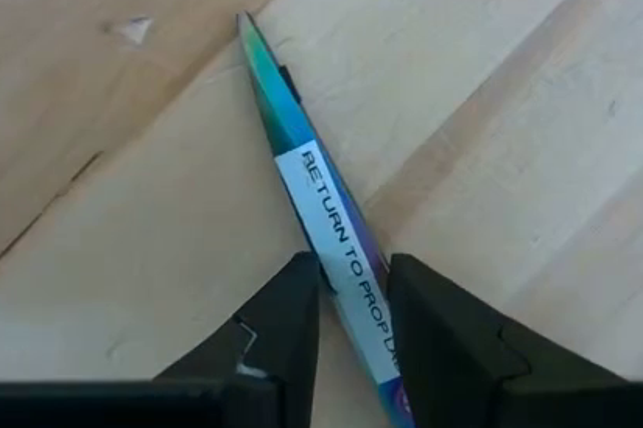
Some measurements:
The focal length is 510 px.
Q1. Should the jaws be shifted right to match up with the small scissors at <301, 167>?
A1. no

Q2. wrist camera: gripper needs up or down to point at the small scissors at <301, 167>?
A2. up

